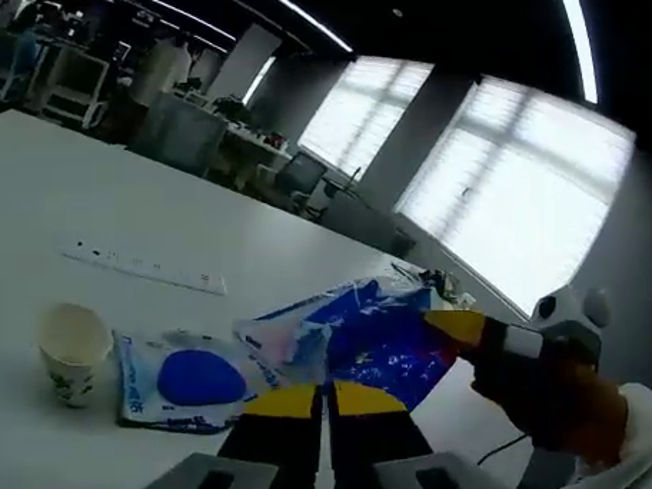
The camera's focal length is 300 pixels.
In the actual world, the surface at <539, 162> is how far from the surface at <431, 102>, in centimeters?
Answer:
138.3 cm
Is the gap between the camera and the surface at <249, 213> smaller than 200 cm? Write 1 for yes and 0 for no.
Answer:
1
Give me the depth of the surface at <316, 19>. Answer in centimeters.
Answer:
330.6 cm
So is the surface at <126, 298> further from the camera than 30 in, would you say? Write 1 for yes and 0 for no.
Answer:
0
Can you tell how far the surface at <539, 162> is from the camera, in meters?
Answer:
1.959 m
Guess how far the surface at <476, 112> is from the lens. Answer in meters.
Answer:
2.474 m
